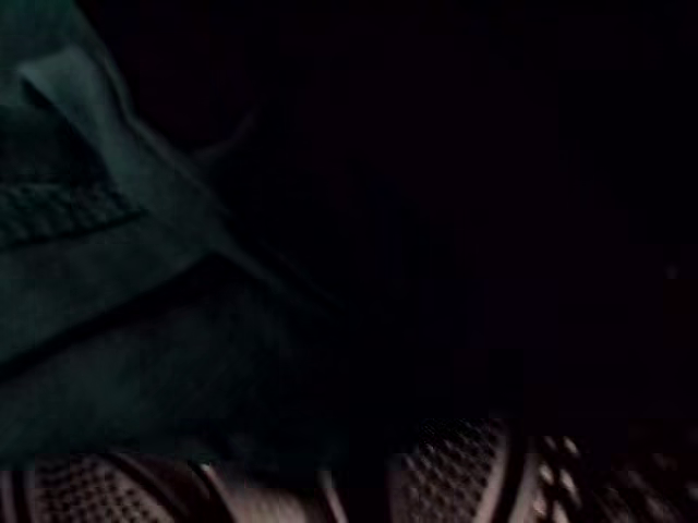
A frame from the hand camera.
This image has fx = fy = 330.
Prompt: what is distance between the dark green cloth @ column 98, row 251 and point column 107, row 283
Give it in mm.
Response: 9 mm

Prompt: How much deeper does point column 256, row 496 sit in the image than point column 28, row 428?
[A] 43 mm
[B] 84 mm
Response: B

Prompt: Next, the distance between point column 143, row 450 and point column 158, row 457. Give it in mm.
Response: 4 mm

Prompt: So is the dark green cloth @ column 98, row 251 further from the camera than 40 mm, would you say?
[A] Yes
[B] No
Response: A

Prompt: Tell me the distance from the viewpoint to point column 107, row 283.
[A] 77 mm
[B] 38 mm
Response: A

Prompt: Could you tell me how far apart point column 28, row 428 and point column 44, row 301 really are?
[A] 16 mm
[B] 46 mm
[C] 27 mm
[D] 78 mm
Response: C

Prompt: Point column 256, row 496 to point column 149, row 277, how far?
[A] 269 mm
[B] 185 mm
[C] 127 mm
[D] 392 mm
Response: C

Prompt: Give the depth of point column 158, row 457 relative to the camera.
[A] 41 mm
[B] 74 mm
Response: B

